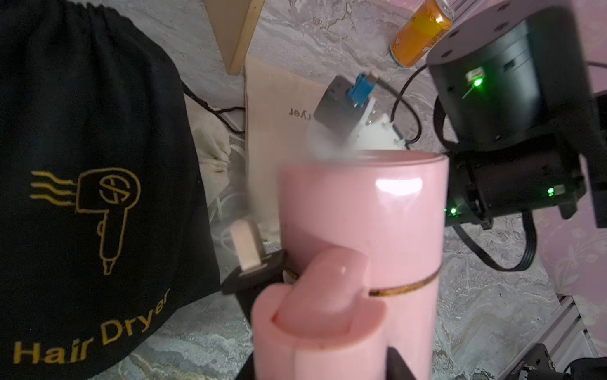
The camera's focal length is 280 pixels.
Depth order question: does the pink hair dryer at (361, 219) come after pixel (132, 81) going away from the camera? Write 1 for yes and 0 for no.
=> 0
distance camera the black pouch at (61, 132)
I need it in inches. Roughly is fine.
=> About 6 inches.
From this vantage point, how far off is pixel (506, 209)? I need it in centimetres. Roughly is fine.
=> Maybe 18 centimetres.
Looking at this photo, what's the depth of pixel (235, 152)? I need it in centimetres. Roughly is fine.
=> Around 34 centimetres.
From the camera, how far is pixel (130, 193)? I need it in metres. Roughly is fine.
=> It's 0.20 metres away.
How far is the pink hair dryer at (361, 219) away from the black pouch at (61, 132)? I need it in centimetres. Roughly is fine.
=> roughly 16 centimetres
